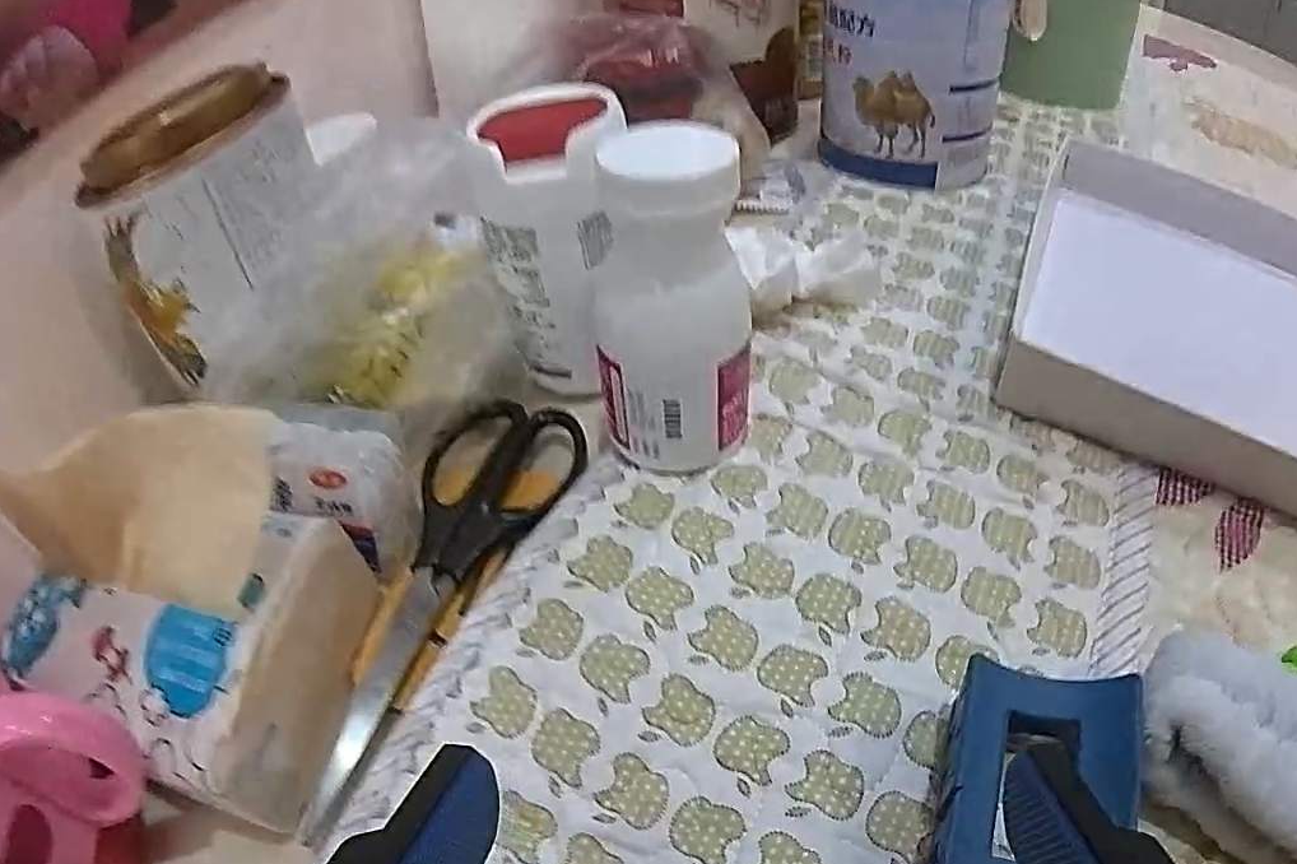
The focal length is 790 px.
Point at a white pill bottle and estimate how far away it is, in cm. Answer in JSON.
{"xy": [670, 286], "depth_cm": 21.2}
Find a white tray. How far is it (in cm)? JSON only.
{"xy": [1186, 325], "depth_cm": 31.6}
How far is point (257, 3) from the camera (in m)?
0.217
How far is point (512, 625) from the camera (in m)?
0.225
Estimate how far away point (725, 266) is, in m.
0.220
